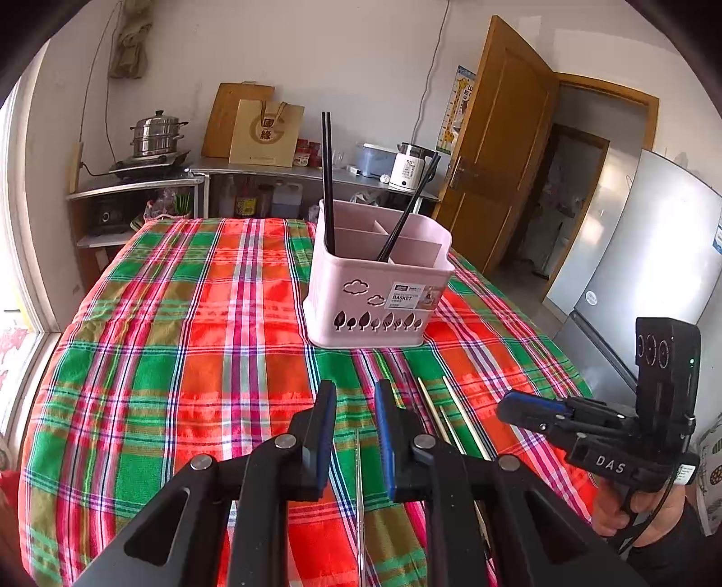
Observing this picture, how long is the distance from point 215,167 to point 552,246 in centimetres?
418.6

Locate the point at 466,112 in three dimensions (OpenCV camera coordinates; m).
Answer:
(0.558, -1.044, 1.055)

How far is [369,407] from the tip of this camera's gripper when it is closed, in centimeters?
13.8

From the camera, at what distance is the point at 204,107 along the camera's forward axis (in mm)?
997

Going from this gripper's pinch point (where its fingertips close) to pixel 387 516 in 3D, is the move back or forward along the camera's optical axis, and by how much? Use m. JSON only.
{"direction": "forward", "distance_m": 0.043}

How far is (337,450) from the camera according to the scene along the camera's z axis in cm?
21.3

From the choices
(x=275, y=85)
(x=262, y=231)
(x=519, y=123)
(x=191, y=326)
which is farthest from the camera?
(x=519, y=123)

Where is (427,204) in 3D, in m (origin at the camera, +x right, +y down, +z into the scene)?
(0.366, -0.591, 1.355)

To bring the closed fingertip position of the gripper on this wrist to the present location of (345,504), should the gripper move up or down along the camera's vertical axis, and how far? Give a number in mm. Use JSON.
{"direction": "down", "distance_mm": 109}

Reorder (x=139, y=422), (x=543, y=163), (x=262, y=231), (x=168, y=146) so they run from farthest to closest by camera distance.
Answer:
(x=543, y=163) > (x=168, y=146) > (x=262, y=231) > (x=139, y=422)

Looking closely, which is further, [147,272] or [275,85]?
[275,85]

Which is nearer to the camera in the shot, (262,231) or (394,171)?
(262,231)

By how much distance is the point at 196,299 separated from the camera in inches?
12.32

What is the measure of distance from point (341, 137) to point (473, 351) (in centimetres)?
150.2

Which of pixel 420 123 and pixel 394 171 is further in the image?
pixel 420 123

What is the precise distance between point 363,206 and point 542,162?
11.045 ft

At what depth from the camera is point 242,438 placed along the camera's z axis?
196 millimetres

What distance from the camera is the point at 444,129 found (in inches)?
58.66

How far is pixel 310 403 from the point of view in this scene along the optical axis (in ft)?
0.811

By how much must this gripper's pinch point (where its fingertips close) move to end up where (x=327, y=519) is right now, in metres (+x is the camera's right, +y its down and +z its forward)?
(-0.022, 0.115, 0.033)

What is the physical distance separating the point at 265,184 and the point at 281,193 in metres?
0.108

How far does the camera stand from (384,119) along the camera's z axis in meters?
1.361

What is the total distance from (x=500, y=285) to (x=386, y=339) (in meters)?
2.670

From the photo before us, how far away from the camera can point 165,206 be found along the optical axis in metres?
0.933

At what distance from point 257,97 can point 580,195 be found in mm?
3808

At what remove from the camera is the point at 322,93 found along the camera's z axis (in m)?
1.170

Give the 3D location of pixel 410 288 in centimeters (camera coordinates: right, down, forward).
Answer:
(5.6, -2.9, 29.1)
